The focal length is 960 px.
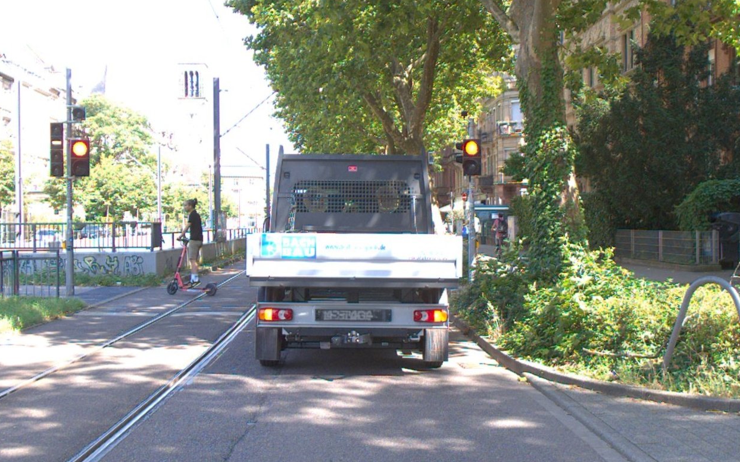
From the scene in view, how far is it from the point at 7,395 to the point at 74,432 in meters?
1.98

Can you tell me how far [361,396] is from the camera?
8.61 meters

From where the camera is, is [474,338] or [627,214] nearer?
[474,338]

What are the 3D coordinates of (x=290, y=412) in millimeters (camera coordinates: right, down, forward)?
(-648, 1410, 7844)

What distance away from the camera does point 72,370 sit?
998 cm

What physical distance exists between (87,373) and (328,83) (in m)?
18.1

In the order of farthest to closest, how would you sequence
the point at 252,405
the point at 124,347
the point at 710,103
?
the point at 710,103
the point at 124,347
the point at 252,405

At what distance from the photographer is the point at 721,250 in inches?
1001

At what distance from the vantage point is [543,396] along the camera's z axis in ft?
28.4

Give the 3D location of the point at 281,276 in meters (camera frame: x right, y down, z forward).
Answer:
(-0.85, 0.42, 9.18)

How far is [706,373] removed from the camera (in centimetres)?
830

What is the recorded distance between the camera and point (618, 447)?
22.0 ft

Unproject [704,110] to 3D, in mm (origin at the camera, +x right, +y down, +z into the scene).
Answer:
(9948, -3435, 28750)

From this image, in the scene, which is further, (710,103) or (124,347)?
(710,103)

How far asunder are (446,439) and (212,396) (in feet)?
8.39

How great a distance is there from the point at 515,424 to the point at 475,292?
795 cm

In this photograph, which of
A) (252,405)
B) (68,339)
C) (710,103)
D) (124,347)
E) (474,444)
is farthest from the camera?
(710,103)

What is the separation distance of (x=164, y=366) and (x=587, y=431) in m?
4.86

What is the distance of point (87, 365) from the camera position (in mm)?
10337

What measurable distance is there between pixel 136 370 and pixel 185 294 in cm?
1070

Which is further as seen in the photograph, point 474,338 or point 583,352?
point 474,338

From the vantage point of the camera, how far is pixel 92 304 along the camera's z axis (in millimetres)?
17715

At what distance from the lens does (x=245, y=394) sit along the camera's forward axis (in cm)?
870
